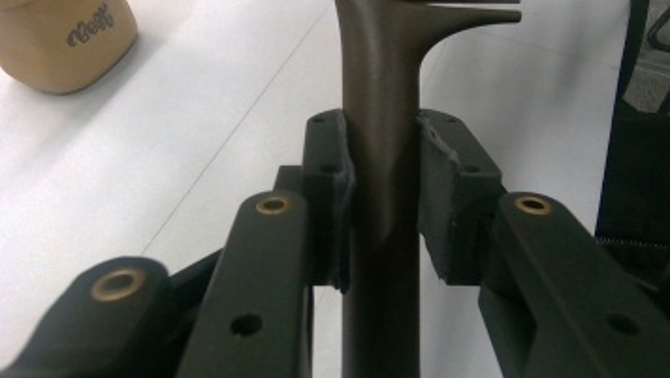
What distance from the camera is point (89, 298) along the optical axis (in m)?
0.058

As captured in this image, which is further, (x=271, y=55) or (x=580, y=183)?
(x=271, y=55)

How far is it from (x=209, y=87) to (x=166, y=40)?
6.2cm

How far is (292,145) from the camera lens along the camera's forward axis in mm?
236

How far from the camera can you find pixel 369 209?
100 mm

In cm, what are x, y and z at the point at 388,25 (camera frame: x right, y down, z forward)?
(1.3, -3.9, 9.6)

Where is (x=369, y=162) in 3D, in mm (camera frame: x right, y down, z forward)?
(9, -7, 101)

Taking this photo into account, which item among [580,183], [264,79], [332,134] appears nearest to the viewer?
[332,134]

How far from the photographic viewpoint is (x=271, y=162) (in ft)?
0.760

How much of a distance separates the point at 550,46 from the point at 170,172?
252 millimetres

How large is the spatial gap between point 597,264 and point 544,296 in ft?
0.036

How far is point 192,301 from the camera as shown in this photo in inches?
2.81

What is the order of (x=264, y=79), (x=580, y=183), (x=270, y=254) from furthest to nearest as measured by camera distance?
1. (x=264, y=79)
2. (x=580, y=183)
3. (x=270, y=254)

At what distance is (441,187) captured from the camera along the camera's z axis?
8.8 centimetres

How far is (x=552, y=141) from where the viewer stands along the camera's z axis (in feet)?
0.733

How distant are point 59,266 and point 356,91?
0.624 ft

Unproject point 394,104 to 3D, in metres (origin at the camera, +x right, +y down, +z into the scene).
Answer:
(0.015, -0.021, 0.099)

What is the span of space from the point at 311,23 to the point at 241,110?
8.7 centimetres

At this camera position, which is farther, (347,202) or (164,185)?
(164,185)

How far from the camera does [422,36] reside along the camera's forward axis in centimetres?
9.7

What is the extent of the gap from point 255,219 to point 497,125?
0.647 ft

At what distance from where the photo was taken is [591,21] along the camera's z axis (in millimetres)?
271

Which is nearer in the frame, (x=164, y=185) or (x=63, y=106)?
(x=164, y=185)
